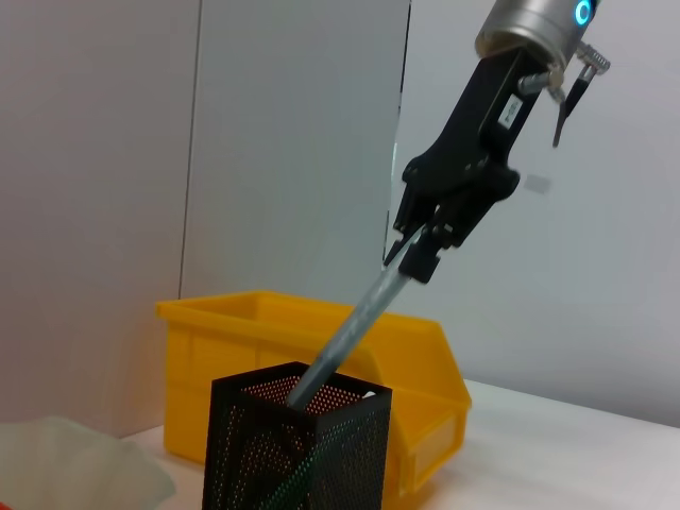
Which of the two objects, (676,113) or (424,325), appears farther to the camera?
(676,113)

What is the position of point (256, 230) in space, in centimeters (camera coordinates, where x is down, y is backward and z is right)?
(-2.8, -66.7, -7.9)

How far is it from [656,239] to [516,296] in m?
0.176

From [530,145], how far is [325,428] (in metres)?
0.624

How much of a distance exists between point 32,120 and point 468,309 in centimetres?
60.7

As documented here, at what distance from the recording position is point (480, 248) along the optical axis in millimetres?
869

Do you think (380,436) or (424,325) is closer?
(380,436)

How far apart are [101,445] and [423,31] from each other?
708 millimetres

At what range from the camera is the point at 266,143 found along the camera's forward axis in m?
0.663

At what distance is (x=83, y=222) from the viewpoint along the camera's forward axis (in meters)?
0.487

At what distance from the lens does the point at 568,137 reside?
813 mm

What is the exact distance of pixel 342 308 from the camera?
1.884 ft

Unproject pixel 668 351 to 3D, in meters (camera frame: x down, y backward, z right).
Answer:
(0.110, -0.768, 0.395)

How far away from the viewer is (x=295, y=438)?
0.314 m

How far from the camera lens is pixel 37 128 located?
0.446 m

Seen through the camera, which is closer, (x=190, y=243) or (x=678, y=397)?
(x=190, y=243)

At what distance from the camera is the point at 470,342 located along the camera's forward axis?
879mm

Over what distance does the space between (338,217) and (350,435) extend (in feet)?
1.625

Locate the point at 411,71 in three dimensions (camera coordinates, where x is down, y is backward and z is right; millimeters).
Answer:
(-259, -904, 110)

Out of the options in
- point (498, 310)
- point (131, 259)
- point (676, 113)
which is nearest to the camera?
point (131, 259)

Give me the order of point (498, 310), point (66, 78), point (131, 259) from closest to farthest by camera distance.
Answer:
point (66, 78) < point (131, 259) < point (498, 310)

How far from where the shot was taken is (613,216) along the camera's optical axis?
0.792 metres

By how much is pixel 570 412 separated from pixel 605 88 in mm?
390
